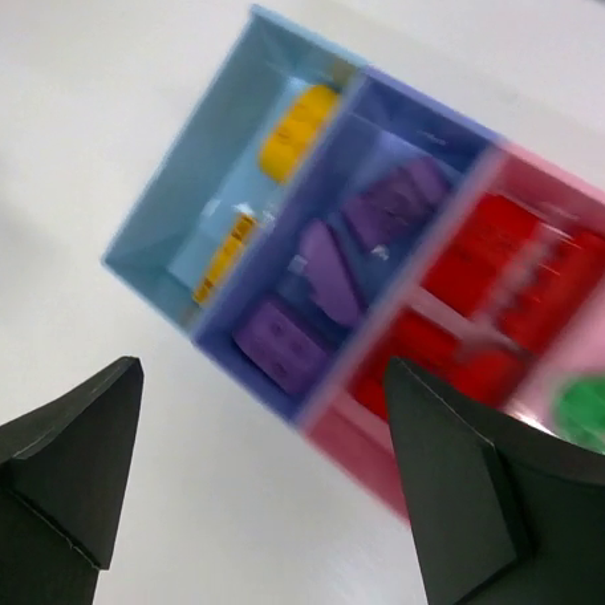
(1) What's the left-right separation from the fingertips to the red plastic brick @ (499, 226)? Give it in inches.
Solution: About 4.7 in right, I think.
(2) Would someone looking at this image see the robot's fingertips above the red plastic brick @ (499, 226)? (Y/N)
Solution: N.
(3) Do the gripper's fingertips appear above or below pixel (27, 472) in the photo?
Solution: The gripper's fingertips appear above pixel (27, 472) in the photo.
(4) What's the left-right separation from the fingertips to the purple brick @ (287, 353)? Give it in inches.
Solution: About 0.5 in right, I think.
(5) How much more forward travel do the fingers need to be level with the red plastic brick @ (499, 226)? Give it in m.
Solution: The red plastic brick @ (499, 226): 0.118 m.
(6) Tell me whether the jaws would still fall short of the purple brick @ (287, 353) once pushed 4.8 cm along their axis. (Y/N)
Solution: Y.
